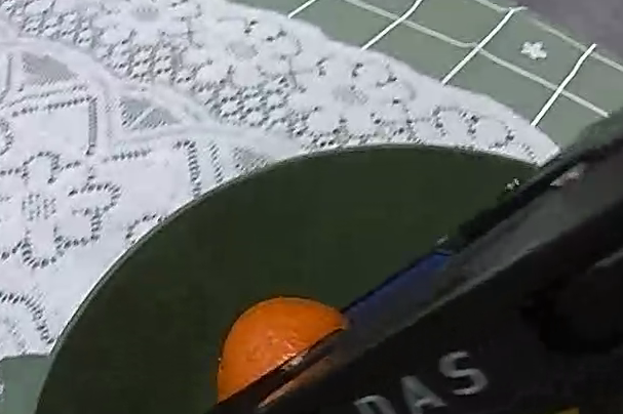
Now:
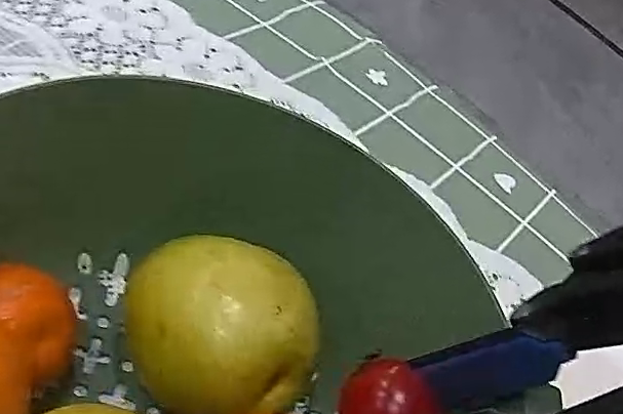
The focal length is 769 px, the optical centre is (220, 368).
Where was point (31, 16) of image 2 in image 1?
[153, 77]
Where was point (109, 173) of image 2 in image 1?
[305, 267]
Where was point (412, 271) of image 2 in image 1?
out of view
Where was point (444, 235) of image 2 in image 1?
out of view
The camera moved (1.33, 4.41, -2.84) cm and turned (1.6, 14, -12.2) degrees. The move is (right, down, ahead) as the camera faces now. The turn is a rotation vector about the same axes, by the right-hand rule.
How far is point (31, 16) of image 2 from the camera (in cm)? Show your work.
Same point in image 1: (153, 77)
Lens distortion: too large to triangulate
Depth ≈ 38.3 cm
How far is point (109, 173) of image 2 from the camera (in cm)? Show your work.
Same point in image 1: (305, 267)
Lens distortion: small
Without the rotation = (305, 267) rotated by (-1.6, -14, 12.2) degrees = (135, 289)
Shift in y = 289 - 173 = 116 px
Pixels from centre = 289 - 368 = -79 px
Depth = (focal length · move down - pixels from centre · move ahead) / shift = (769 · 4.41 - (-79) · (-2.84)) / 116 = (3391.29 - 224.36) / 116 = 3166.93 / 116 = 27.3 cm
